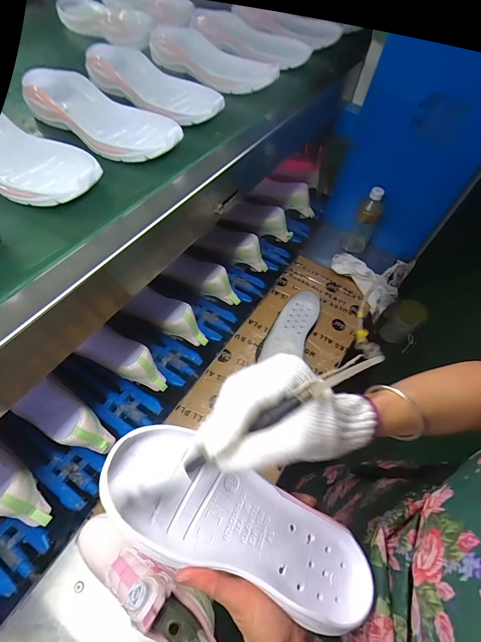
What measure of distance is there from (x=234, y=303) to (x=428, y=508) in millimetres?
584

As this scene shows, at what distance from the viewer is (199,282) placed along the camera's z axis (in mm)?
772

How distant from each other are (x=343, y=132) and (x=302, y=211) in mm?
244

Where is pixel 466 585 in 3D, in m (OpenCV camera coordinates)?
(0.130, 0.151, 0.183)

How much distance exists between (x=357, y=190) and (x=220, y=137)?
56.5cm

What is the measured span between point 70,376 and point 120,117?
0.485 metres

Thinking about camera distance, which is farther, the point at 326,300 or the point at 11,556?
the point at 326,300

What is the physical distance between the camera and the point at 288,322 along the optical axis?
729mm

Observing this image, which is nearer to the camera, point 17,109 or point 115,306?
point 17,109

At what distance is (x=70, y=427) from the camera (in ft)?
1.788

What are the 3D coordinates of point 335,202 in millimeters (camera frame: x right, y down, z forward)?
(282, -352, 951)

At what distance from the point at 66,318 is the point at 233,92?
0.542 metres

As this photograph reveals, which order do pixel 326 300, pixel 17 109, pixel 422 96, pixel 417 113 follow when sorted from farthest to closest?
pixel 326 300, pixel 417 113, pixel 422 96, pixel 17 109

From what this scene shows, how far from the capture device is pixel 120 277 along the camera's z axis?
0.712 metres

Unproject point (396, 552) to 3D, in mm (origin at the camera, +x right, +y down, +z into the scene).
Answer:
(149, 221, 305)

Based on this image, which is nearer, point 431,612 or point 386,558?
point 431,612

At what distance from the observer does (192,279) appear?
0.778 metres

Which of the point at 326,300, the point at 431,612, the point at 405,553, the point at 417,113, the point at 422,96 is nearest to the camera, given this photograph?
the point at 431,612

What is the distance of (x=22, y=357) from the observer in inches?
25.36

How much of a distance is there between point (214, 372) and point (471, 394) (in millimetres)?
462

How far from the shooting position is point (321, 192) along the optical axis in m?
0.922

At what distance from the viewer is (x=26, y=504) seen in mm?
499

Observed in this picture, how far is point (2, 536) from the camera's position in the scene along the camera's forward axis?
52.7 cm
